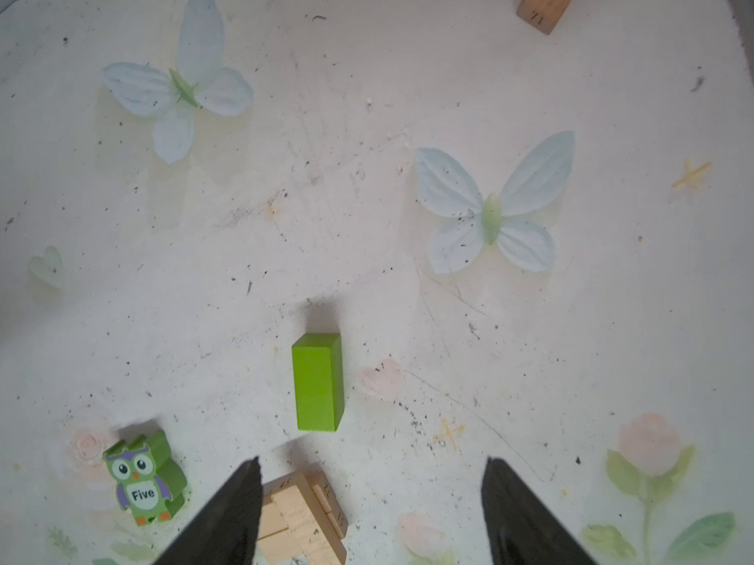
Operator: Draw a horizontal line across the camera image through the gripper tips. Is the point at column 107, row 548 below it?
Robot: Yes.
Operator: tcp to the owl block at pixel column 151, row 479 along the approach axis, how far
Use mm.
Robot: 129 millimetres ahead.
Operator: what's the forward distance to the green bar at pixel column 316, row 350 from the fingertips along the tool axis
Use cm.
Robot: About 13.1 centimetres.
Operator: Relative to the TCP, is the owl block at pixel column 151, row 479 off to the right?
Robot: No.
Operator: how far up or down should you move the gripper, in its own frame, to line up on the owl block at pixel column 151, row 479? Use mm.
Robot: Shift 178 millimetres down.
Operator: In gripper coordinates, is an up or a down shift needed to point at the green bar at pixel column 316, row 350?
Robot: Go down.
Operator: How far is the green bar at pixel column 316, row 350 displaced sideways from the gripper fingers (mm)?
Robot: That's 37 millimetres left.
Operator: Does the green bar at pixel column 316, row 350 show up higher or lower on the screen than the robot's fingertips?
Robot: In the photo, the green bar at pixel column 316, row 350 appears higher than the robot's fingertips.
